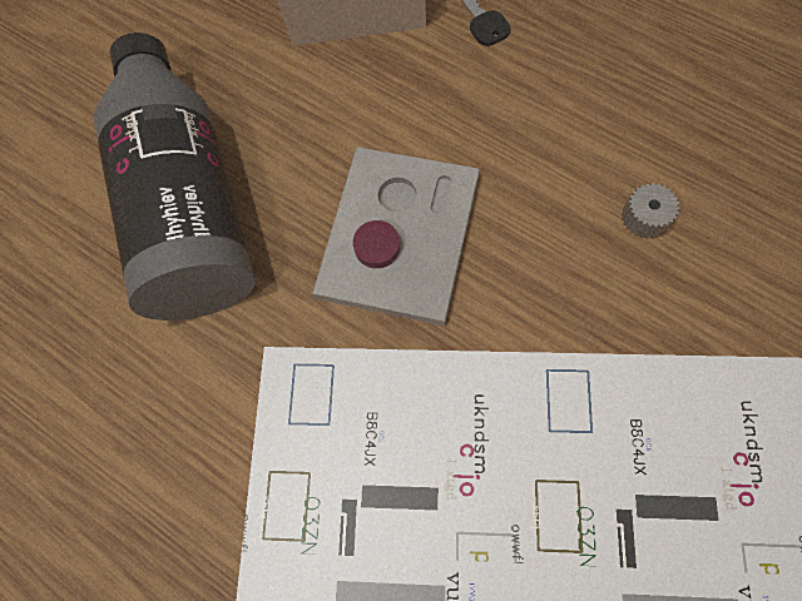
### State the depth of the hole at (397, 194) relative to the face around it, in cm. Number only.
0.6

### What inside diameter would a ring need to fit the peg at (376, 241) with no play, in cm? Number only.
2.4

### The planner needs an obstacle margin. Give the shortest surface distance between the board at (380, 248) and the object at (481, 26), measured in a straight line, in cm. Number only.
8.8

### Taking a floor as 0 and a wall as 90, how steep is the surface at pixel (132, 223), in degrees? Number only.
26

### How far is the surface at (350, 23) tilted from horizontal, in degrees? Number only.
90

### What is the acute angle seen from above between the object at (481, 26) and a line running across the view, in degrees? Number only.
62

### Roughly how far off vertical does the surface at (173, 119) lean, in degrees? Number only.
56

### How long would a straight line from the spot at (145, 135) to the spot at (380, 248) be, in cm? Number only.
12.4

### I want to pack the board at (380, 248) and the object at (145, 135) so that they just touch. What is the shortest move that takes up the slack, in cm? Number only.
2.9

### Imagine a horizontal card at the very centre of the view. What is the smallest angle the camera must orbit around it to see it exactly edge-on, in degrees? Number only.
71

